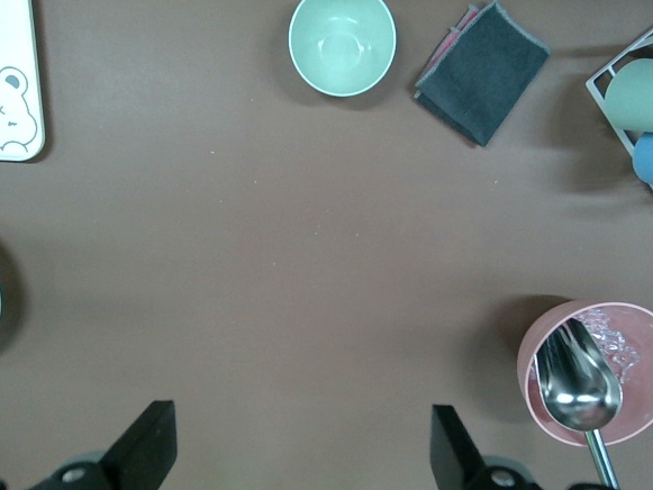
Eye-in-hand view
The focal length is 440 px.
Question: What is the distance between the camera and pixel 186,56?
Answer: about 542 mm

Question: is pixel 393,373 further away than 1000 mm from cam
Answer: nope

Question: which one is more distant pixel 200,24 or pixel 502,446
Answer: pixel 502,446

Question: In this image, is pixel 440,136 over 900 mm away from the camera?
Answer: nope

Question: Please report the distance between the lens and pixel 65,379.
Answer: about 620 mm

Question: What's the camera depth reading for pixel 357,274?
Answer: about 595 mm

